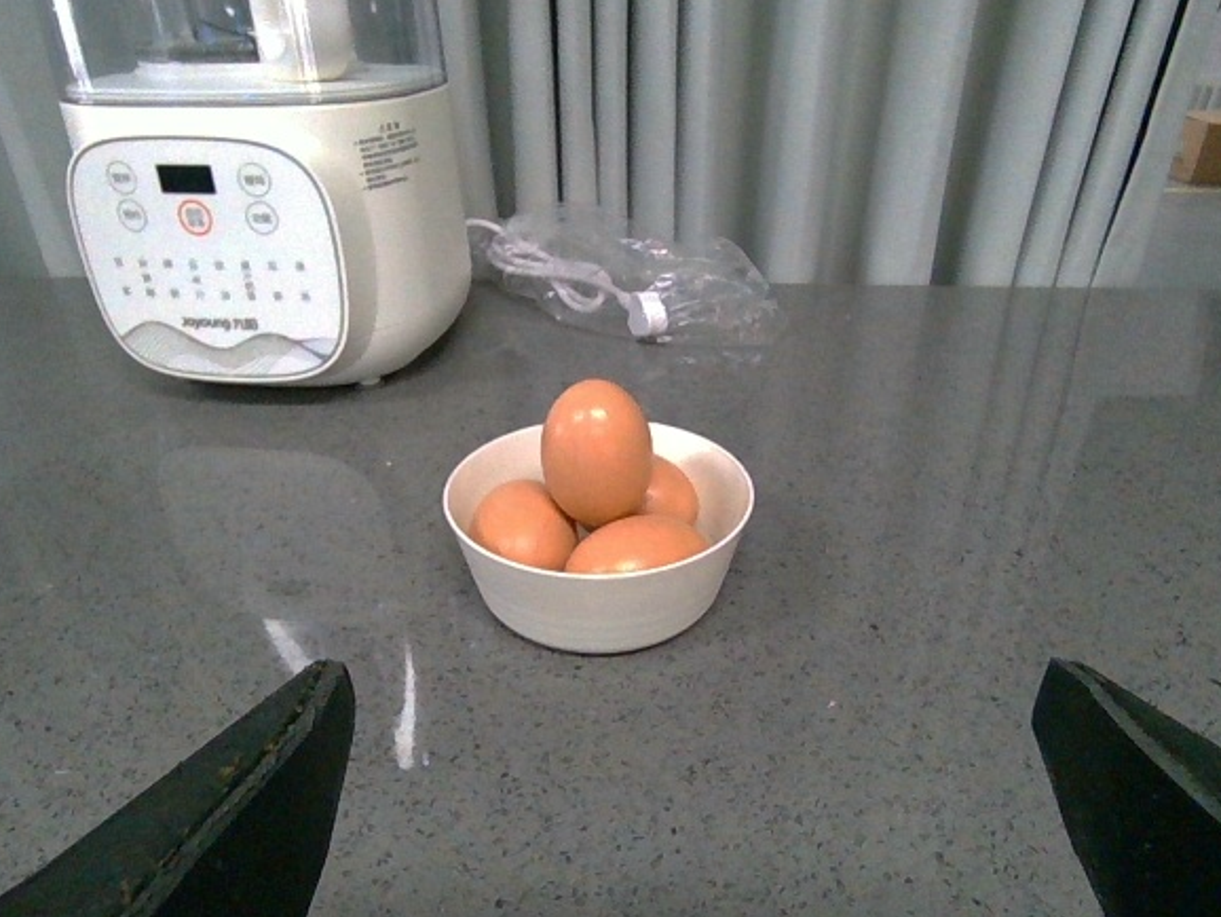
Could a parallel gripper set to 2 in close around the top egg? yep
